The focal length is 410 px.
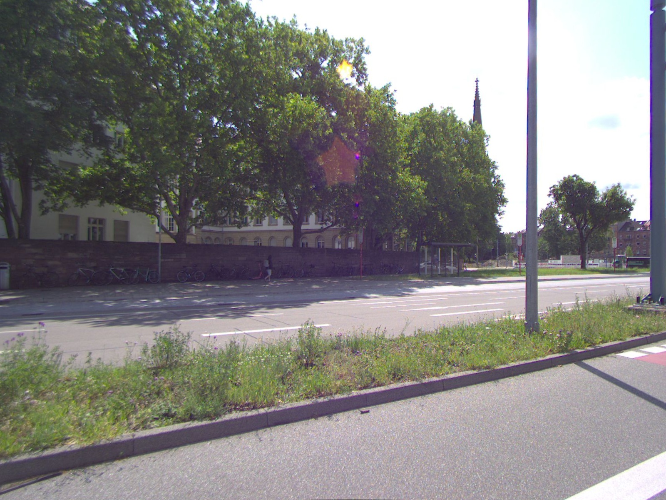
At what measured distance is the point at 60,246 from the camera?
21.0 meters

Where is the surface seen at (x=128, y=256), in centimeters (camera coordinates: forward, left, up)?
(2298, 1108, -33)

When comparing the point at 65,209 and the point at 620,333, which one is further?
the point at 65,209

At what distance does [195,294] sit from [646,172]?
16.9 metres

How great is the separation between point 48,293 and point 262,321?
11519 millimetres

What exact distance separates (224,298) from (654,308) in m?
14.7

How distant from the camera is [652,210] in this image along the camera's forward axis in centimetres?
967

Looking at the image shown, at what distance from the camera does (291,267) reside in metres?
30.5

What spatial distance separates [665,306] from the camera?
8.97m

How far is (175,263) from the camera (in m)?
24.6

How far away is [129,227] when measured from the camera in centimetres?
3351

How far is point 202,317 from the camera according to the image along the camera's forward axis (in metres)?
11.1

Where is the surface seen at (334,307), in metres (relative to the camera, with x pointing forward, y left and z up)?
(13.02, -0.04, -1.76)

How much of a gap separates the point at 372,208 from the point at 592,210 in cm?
3063

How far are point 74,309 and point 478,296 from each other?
48.0 ft

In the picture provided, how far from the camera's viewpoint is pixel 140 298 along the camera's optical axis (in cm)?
1691

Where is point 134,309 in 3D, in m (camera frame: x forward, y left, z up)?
(13.56, 6.37, -1.85)

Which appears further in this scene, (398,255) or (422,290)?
(398,255)

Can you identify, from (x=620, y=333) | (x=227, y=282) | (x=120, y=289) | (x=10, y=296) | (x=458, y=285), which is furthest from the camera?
(x=458, y=285)

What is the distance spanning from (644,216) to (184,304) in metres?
14.6

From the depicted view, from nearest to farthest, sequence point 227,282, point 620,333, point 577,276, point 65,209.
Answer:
1. point 620,333
2. point 227,282
3. point 65,209
4. point 577,276

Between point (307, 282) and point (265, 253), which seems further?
point (265, 253)

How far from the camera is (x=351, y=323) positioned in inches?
368
